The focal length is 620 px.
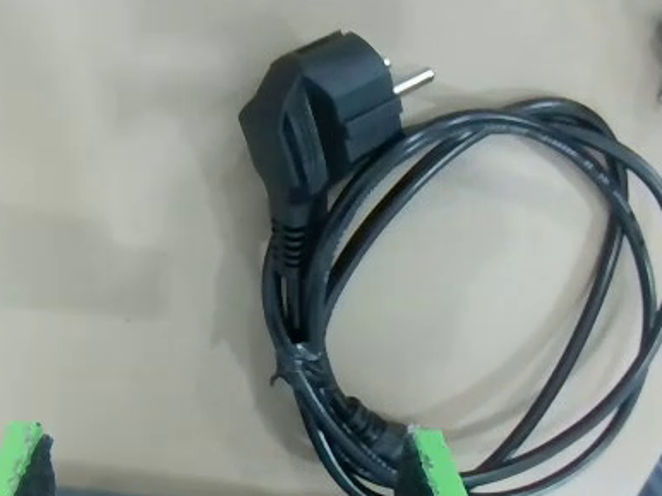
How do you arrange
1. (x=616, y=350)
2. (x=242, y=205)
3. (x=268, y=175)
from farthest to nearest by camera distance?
(x=616, y=350)
(x=242, y=205)
(x=268, y=175)

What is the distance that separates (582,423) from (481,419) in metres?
0.043

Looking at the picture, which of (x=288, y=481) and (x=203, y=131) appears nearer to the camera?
(x=203, y=131)

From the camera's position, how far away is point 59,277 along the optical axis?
0.606 ft

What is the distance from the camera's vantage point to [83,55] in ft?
0.541

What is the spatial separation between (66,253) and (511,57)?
0.158 meters

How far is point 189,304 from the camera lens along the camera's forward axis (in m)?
0.199

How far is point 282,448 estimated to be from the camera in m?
0.227

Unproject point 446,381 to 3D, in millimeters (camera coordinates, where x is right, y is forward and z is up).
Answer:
(45, 233, -51)

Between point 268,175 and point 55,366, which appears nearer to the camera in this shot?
point 268,175

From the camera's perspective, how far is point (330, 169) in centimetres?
16.4

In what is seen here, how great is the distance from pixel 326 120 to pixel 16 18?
0.096m

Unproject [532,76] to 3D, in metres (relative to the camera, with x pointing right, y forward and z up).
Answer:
(0.069, 0.199, 0.058)

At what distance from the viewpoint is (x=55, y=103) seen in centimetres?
16.7

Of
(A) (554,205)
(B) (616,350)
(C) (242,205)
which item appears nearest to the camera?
(C) (242,205)

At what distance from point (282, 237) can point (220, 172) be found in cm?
3.0

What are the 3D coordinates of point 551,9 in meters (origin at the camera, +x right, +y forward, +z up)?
(0.076, 0.193, 0.081)

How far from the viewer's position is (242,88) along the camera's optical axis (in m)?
0.180

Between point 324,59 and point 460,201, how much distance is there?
0.079 meters

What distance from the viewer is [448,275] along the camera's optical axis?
0.217 metres

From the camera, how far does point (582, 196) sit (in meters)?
0.220

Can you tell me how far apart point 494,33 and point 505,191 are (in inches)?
2.13
